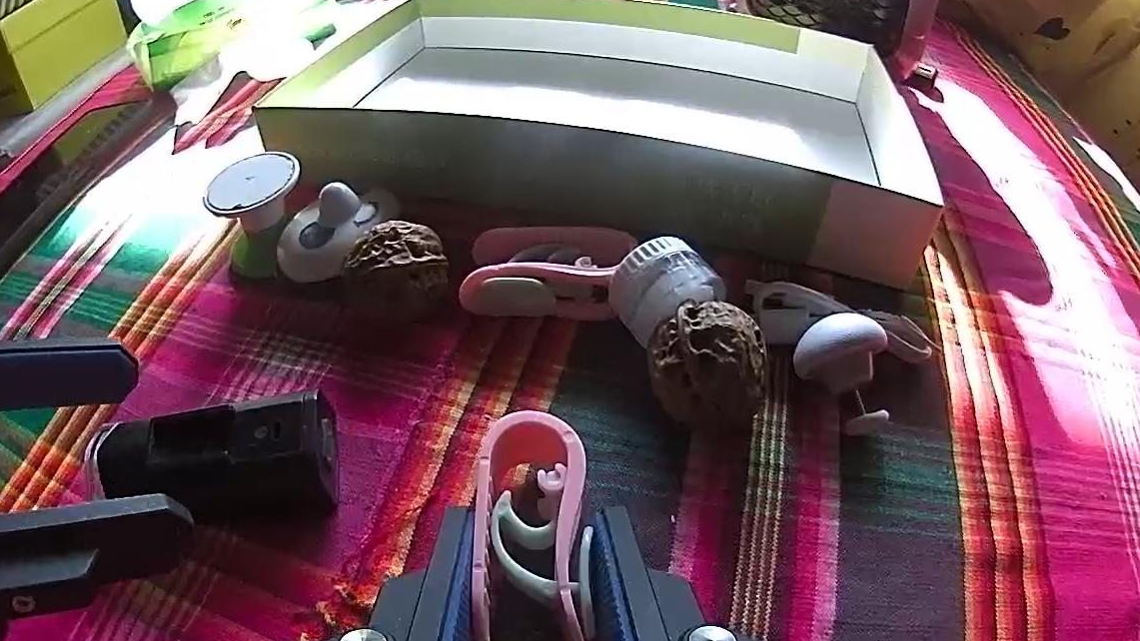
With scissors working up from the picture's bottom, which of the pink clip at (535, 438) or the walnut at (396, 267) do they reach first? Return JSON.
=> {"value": "the pink clip"}
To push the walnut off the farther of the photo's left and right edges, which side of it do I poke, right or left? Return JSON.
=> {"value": "left"}
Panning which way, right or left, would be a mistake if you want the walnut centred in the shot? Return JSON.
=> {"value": "right"}
